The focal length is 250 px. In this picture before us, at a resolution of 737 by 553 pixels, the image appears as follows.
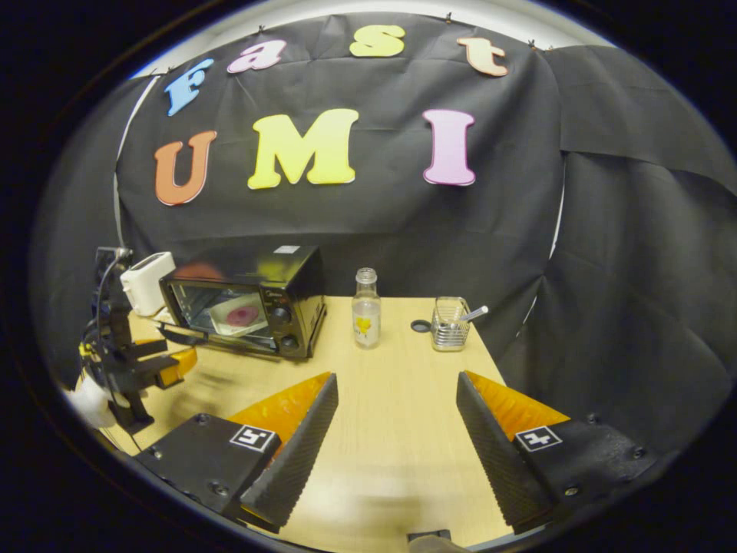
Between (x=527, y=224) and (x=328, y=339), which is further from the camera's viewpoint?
(x=527, y=224)

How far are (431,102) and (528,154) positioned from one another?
389 millimetres

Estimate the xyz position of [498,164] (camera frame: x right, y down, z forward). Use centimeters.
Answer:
(41.7, -42.6, 65.2)

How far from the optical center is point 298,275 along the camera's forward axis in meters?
0.46

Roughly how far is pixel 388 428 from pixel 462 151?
0.84m

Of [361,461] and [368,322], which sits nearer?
[361,461]

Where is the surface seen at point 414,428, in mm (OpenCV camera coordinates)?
(67, 273, 317)

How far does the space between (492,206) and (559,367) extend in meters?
0.70

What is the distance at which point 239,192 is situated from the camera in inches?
28.46

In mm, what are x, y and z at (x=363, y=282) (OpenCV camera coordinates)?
(-10, 13, 475)

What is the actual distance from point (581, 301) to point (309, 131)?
1.09 meters

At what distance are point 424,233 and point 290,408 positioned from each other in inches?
29.24

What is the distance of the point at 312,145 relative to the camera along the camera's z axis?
68.0cm

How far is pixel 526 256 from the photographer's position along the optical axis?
76.6cm

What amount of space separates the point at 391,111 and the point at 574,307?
0.95m

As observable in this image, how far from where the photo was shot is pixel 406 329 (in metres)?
0.59

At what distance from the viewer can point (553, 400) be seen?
0.61 meters

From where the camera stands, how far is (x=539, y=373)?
73.1 centimetres

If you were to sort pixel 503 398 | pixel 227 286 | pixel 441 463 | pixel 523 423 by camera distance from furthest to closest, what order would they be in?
pixel 227 286, pixel 441 463, pixel 503 398, pixel 523 423

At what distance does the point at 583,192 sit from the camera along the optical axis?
0.53m

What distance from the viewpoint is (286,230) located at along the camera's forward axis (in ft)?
2.57

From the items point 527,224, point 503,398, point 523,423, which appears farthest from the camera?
point 527,224
